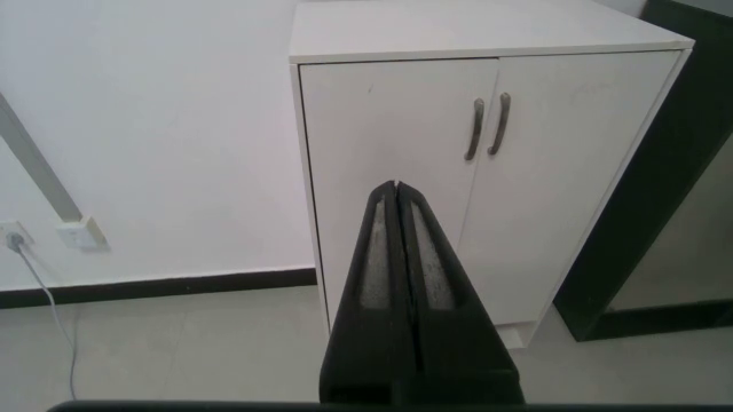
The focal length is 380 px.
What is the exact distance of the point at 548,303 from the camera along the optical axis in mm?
805

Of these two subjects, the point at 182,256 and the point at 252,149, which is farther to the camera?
the point at 182,256

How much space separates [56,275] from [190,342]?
1.310 feet

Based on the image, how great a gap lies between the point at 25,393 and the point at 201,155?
71.9 centimetres

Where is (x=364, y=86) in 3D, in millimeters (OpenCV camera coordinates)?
(0, -146, 443)

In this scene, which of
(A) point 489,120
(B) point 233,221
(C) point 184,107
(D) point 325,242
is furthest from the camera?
(B) point 233,221

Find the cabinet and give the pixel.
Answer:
[481, 34]

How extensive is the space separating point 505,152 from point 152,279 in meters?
0.959

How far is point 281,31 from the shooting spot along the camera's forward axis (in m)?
0.658

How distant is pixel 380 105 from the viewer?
18.18 inches

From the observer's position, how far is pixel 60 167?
78.2 centimetres

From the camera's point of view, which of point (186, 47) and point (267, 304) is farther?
point (267, 304)

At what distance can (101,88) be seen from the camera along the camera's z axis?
689 millimetres

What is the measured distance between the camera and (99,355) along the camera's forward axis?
3.109 feet

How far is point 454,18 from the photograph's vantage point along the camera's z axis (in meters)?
0.520

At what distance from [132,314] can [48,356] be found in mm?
200

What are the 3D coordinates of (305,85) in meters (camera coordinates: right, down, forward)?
(-0.069, -0.144, 0.434)

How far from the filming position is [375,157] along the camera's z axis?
0.510 meters
